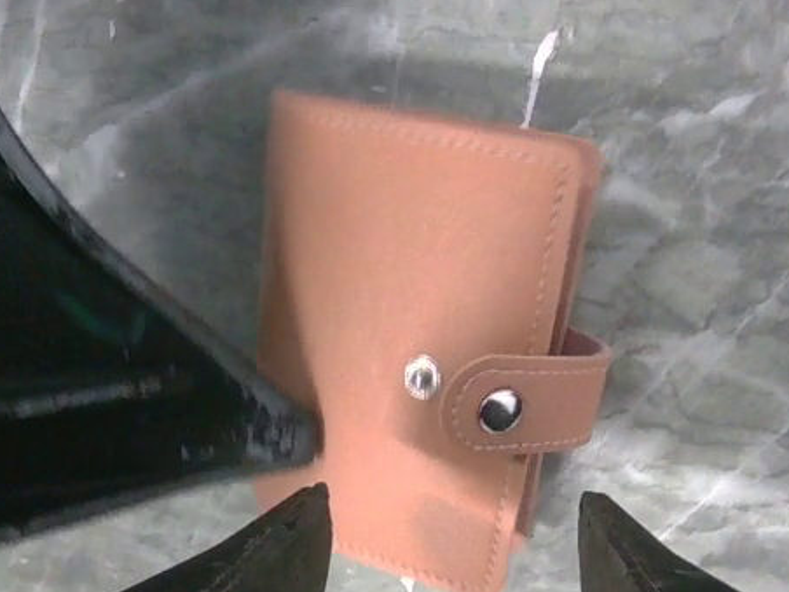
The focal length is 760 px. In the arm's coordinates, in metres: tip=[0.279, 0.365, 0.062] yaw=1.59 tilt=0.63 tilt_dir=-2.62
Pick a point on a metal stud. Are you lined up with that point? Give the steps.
Metal stud: at (500, 414)
Spot straight below the gripper: (484, 468)
Offset right in the image ≈ 0.007 m
Offset up in the image ≈ 0.018 m
Image right, in the arm's axes = (cos(yaw), sin(yaw)) = (cos(1.59), sin(1.59)) = (-0.019, 1.000)
Image up, in the arm's axes = (-sin(yaw), cos(yaw)) = (-1.000, -0.019)
Move = offset right · image right + offset up · image up = 0.007 · (-0.019, 1.000) + 0.018 · (-1.000, -0.019) = (-0.018, 0.007) m
Target = tip + move = (0.279, 0.365) + (-0.018, 0.007) = (0.261, 0.372) m
Distance to move = √((-0.018)² + 0.007²) = 0.019 m
Lined up (within 0.02 m)? 0.019 < 0.02, so yes
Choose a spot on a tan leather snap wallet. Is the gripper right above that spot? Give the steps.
Tan leather snap wallet: at (426, 208)
Spot straight below the gripper: (484, 468)
Offset right in the image ≈ -0.012 m
Offset up in the image ≈ 0.055 m
Image right, in the arm's axes = (cos(yaw), sin(yaw)) = (cos(1.59), sin(1.59)) = (-0.019, 1.000)
Image up, in the arm's axes = (-sin(yaw), cos(yaw)) = (-1.000, -0.019)
Move = offset right · image right + offset up · image up = -0.012 · (-0.019, 1.000) + 0.055 · (-1.000, -0.019) = (-0.055, -0.013) m
Target = tip + move = (0.279, 0.365) + (-0.055, -0.013) = (0.224, 0.352) m
Distance to move = √((-0.055)² + (-0.013)²) = 0.057 m
Lined up (within 0.02 m)? 0.057 ≥ 0.02, so no
